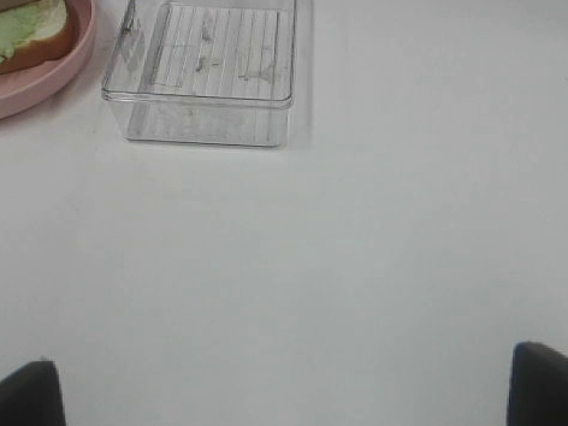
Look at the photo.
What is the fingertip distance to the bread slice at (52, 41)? 447 mm
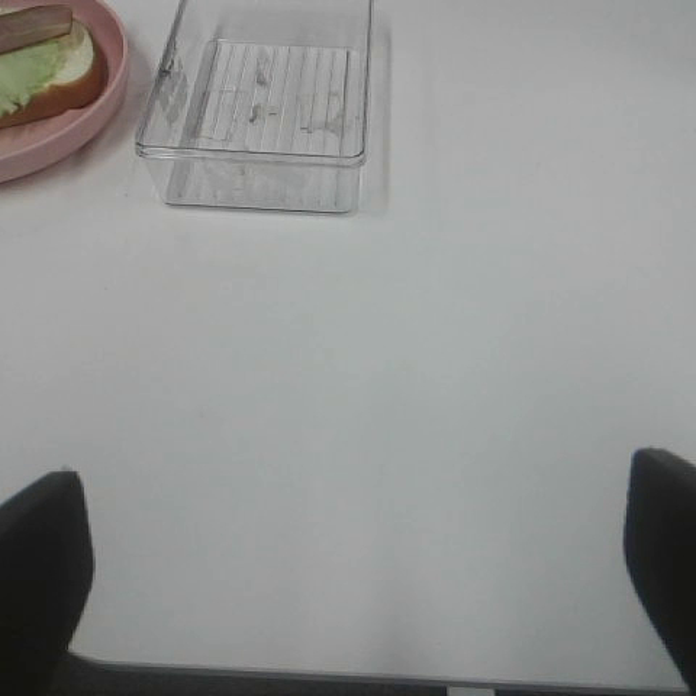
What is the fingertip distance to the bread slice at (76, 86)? 448 mm
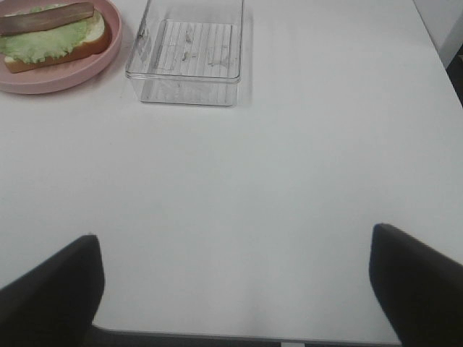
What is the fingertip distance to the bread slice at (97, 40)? 449 mm
